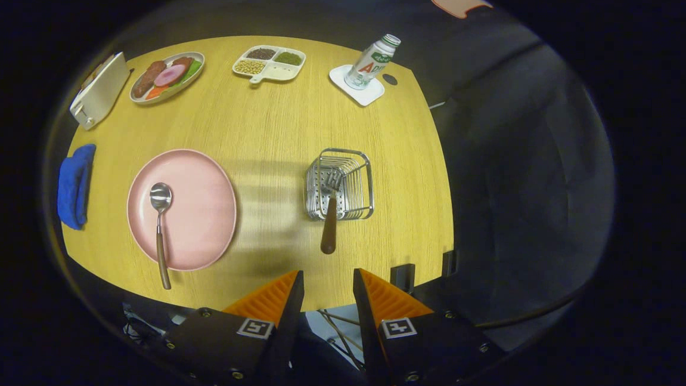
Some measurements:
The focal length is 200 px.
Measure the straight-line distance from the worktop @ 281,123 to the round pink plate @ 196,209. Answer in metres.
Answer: around 0.239 m
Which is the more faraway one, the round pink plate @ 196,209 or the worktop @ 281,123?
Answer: the worktop
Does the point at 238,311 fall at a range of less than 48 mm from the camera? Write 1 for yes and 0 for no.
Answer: 0
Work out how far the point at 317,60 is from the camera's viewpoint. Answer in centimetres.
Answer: around 43.5 cm
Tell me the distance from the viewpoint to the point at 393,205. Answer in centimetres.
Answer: around 40.8 cm
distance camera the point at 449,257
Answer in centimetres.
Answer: around 43.7 cm
